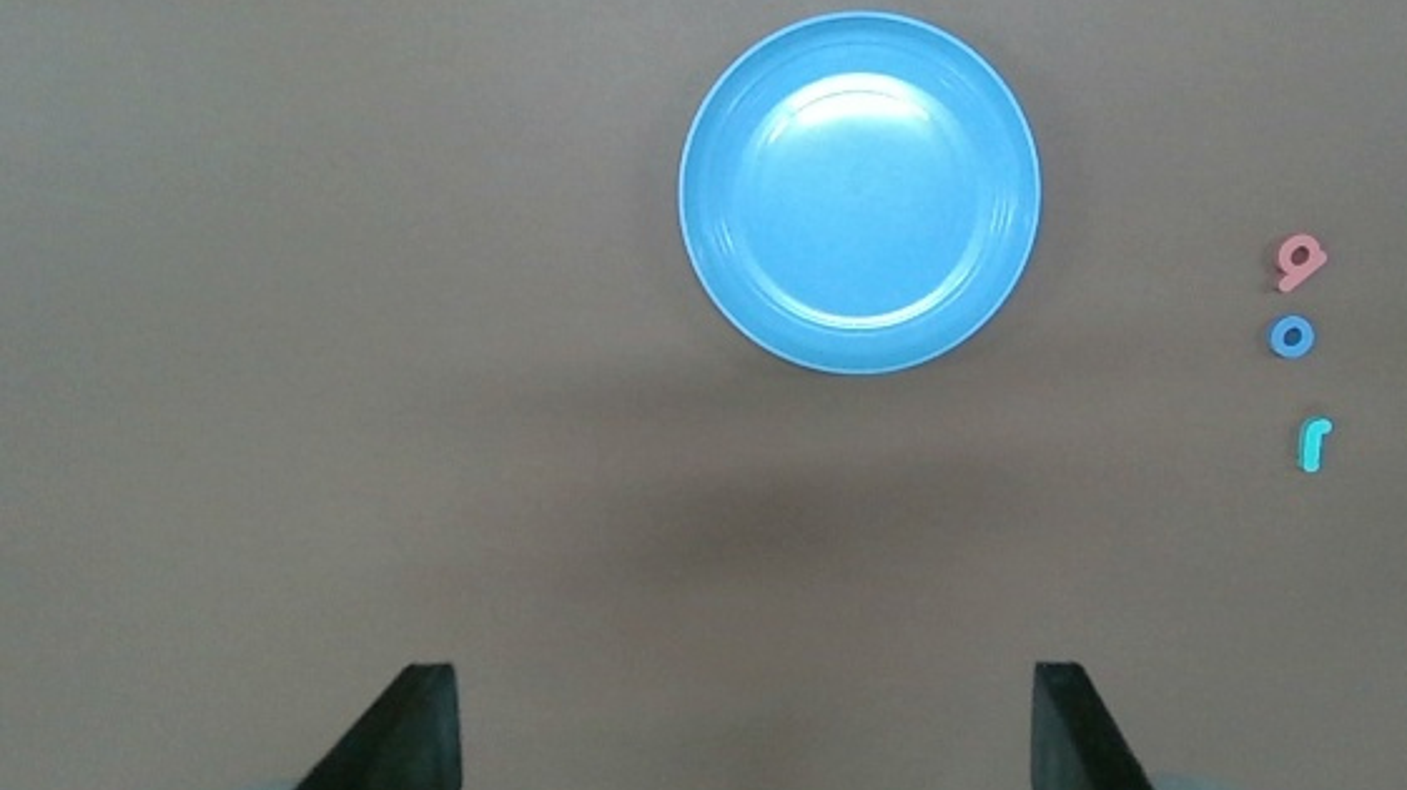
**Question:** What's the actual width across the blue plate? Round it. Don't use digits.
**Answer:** Eight inches

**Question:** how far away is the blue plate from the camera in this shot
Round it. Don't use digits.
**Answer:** Twenty-two inches

